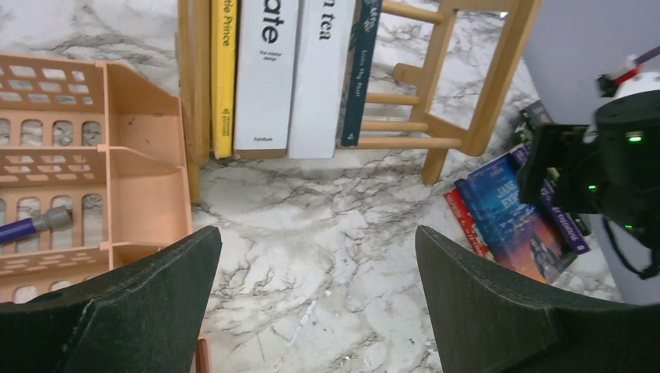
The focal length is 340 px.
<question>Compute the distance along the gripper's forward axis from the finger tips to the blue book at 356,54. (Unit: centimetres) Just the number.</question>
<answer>20.5</answer>
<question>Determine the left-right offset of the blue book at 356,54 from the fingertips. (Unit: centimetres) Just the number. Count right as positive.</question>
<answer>2.9</answer>
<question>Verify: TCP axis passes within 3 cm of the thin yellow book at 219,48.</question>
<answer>nope</answer>
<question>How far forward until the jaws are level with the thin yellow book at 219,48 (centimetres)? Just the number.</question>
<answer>14.4</answer>
